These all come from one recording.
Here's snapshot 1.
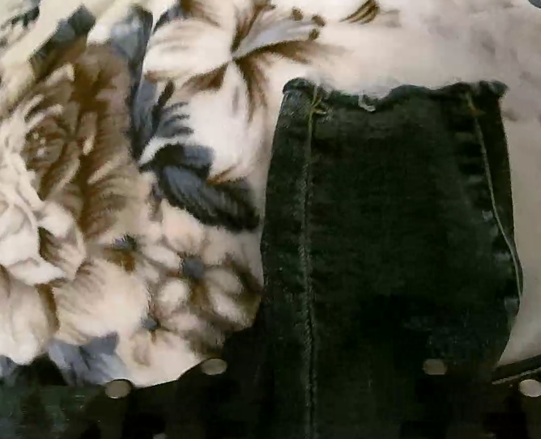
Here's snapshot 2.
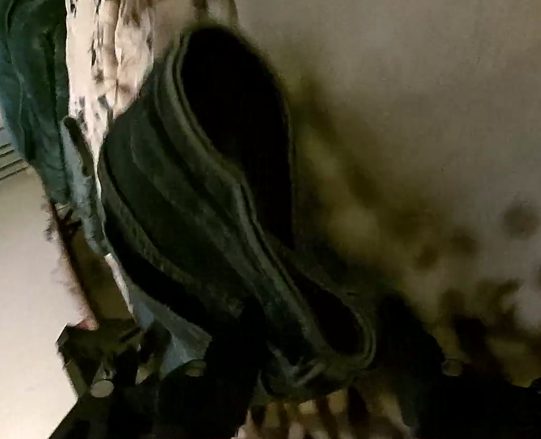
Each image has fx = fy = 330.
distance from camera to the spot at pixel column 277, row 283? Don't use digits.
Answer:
Nine centimetres.
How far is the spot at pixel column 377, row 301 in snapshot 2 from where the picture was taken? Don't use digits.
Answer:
Eleven centimetres.
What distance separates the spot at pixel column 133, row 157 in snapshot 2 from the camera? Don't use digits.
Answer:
Eleven centimetres.
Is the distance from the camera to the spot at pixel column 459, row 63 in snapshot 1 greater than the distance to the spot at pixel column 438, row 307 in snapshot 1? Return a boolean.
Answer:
True
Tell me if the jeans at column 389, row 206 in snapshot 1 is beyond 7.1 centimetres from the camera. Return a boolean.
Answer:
True
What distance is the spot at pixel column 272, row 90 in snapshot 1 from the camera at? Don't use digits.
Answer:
Fifteen centimetres.
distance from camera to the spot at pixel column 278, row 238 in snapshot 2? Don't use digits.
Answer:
Ten centimetres.
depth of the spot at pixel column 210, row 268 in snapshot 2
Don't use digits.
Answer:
Ten centimetres.
